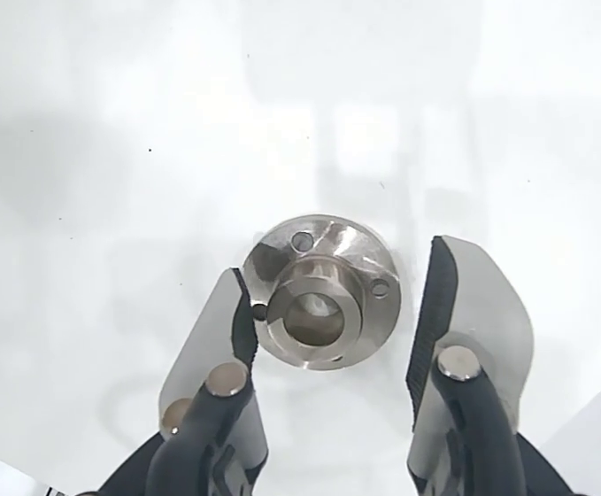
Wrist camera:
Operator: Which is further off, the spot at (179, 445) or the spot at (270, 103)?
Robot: the spot at (270, 103)
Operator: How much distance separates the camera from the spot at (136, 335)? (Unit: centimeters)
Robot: 16.6 centimetres
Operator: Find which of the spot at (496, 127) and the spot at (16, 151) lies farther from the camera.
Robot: the spot at (16, 151)
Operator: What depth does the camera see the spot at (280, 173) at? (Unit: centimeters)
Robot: 14.0 centimetres
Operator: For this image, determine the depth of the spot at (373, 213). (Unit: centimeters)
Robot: 13.9 centimetres
